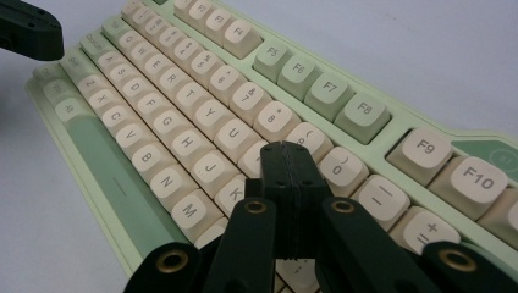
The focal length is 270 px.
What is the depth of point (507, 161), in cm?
10.2
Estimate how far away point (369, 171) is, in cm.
11.3
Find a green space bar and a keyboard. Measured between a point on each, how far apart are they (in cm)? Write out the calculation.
Green space bar: at (144, 217), depth ≈ 11.7 cm
Keyboard: at (182, 87), depth ≈ 15.0 cm
Difference in the image plane ≈ 6.6 cm
Depth difference = 15.0 − 11.7 = 3.3 cm
Total distance = √(difference in the image plane² + depth difference²) = √(6.6² + 3.3²) = 7.4 cm
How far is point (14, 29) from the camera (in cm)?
13.6
